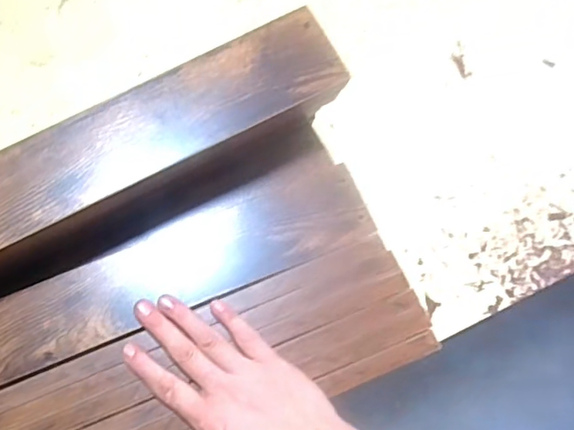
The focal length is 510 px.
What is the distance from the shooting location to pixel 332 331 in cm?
40.0

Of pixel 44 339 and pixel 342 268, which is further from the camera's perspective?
pixel 342 268

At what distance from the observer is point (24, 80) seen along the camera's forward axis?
0.449 meters

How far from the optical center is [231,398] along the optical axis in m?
0.348

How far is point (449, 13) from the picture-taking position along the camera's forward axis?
0.547m

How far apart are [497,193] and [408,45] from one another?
161 mm

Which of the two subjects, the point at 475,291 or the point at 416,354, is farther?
the point at 475,291

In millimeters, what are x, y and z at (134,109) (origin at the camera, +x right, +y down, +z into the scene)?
(-100, -68, 323)

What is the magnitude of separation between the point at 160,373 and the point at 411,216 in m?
0.263

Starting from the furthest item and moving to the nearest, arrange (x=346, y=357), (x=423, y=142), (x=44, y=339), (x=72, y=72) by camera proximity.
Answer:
(x=423, y=142), (x=72, y=72), (x=346, y=357), (x=44, y=339)

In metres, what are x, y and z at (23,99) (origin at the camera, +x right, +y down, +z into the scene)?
(-0.249, -0.110, 0.449)

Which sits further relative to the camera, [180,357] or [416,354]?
[416,354]

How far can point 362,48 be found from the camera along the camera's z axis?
52.6 centimetres

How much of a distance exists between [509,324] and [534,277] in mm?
1030

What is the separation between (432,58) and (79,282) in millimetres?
387

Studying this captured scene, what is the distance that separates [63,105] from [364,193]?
292mm

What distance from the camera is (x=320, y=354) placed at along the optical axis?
1.288 feet

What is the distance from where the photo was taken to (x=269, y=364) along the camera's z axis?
36.5 cm

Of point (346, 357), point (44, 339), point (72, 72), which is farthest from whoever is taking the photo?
point (72, 72)

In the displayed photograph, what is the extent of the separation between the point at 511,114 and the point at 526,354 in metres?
1.082

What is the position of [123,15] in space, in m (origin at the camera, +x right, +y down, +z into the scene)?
(-0.161, -0.194, 0.486)

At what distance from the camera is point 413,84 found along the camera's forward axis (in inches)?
20.66

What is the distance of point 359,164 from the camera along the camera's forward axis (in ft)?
1.626
